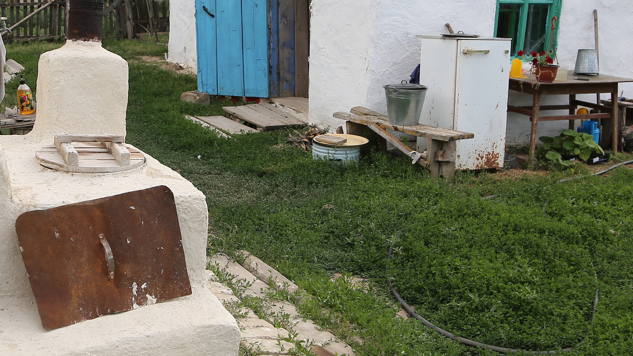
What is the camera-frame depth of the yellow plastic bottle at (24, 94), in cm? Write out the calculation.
Edge pixels: (21, 78), (28, 115)
Real size across the view ≈ 30.1 cm
Apparent size = √((28 − 21)² + (115 − 78)²) = 38 px
Focal length ≈ 740 px
Distance from the camera = focal length × real size / apparent size = 740 × 30.1 / 38 = 586.2 cm
